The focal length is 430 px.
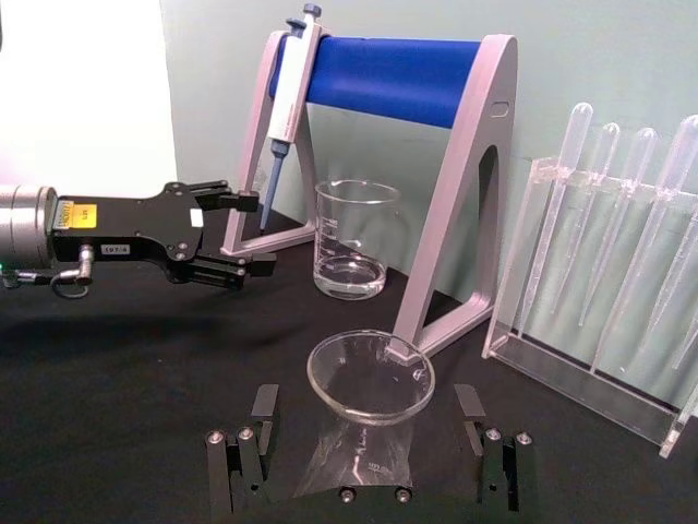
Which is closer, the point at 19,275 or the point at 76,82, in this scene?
the point at 19,275

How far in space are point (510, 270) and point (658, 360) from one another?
14.9 cm

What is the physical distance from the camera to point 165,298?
0.458 m

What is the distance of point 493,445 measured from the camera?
0.132m

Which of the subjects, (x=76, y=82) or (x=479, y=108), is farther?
(x=76, y=82)

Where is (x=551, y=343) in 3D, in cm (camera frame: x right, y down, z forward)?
(21.0, 8.3, 43.6)

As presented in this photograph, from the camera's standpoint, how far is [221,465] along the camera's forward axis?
127 millimetres

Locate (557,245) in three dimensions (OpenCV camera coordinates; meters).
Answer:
(0.202, -0.016, 0.407)

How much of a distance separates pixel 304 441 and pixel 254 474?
7.51 inches

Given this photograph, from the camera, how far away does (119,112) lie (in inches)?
35.92

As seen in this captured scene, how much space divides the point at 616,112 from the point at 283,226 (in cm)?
47.2

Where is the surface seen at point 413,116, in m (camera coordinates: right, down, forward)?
(0.058, -0.125, 0.368)

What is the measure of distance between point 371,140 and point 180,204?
0.303 m

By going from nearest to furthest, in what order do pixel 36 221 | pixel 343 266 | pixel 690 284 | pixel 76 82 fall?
1. pixel 36 221
2. pixel 690 284
3. pixel 343 266
4. pixel 76 82

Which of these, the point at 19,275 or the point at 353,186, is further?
the point at 353,186

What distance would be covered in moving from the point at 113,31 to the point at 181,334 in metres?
0.759

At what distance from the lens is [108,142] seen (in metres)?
0.922

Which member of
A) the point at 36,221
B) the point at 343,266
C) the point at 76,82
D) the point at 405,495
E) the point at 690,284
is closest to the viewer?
the point at 405,495

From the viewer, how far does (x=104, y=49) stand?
852mm

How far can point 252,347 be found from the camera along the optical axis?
39.4 cm

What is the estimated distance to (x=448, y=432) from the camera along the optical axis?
0.321m

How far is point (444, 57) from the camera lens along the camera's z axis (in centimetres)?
34.7

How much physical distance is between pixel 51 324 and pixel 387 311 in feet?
1.090
